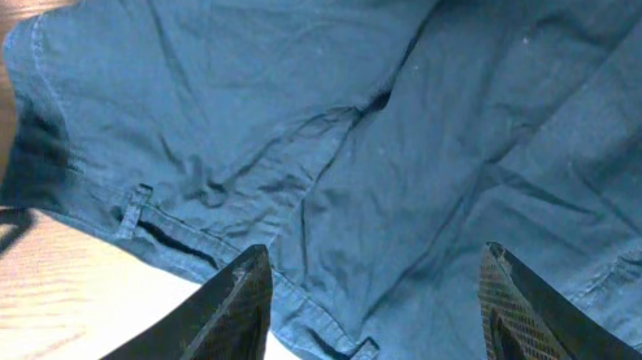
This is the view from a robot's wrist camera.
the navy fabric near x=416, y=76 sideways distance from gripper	right: 0.032 m
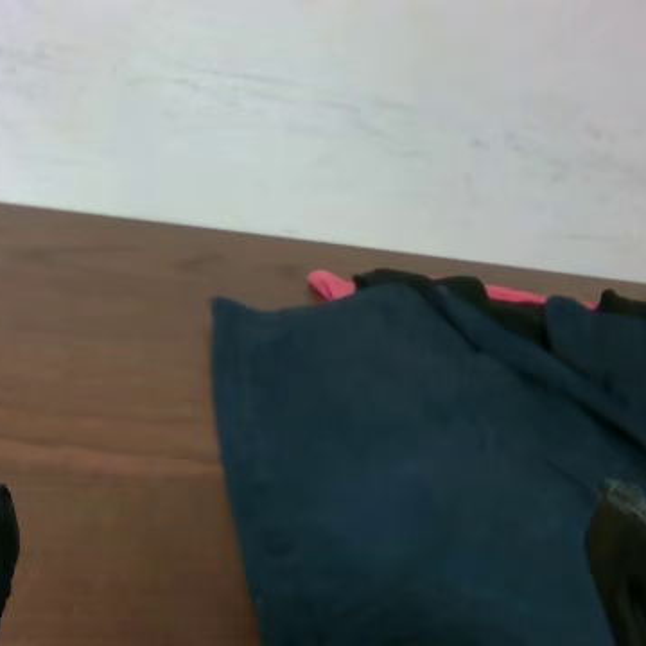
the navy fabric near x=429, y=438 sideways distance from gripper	right: 0.079 m
